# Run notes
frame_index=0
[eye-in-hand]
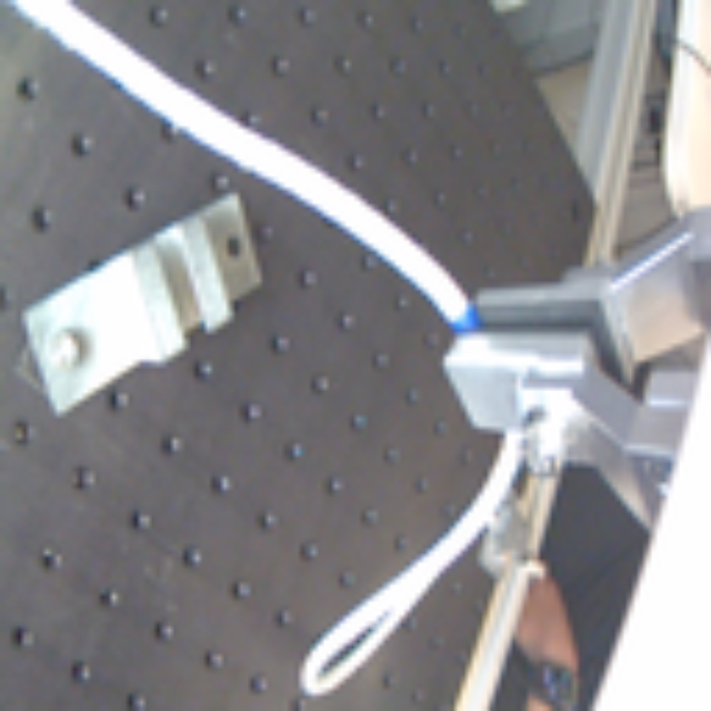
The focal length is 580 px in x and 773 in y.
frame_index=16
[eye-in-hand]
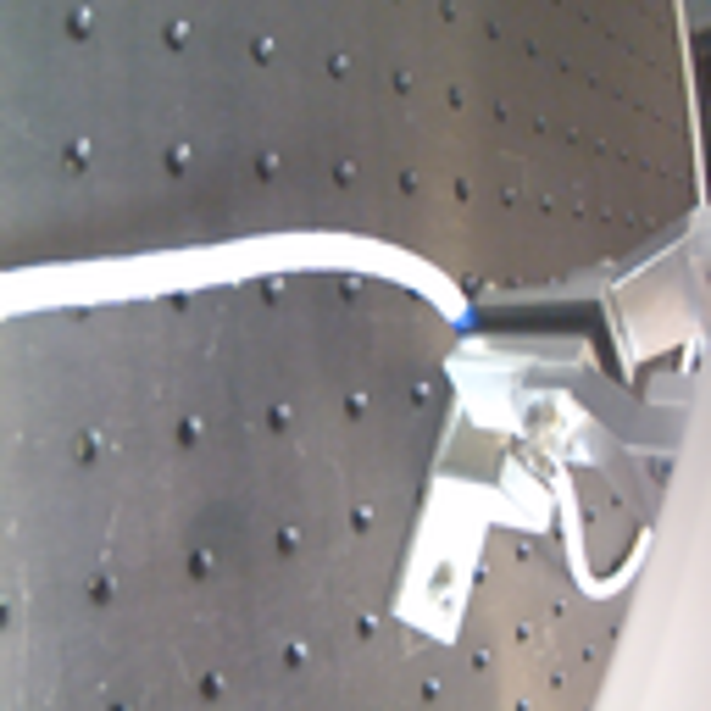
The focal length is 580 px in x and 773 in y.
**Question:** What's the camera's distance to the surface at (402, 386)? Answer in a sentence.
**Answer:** The distance from the camera to the surface at (402, 386) is 17.4 centimetres.

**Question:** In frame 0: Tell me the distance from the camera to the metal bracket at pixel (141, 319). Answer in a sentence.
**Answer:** The picture puts the metal bracket at pixel (141, 319) at a depth of 18.7 centimetres.

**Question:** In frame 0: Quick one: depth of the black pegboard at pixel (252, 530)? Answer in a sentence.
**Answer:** The picture puts the black pegboard at pixel (252, 530) at a depth of 23.6 centimetres.

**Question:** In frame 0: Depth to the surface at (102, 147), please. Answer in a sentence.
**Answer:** The camera sees the surface at (102, 147) at a depth of 19.5 centimetres.

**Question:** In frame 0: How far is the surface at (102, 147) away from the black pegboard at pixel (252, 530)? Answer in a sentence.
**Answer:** From the surface at (102, 147) to the black pegboard at pixel (252, 530) it is 12.9 centimetres.

